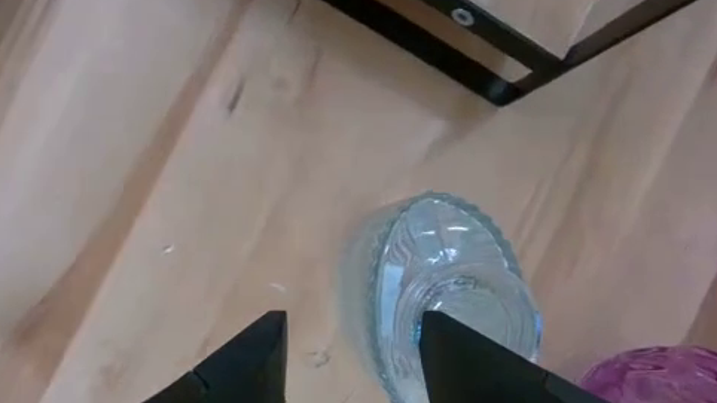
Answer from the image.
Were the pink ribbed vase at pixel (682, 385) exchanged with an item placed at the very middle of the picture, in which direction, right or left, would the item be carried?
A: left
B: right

B: right

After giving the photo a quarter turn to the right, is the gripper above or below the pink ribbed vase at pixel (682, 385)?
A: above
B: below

A: above

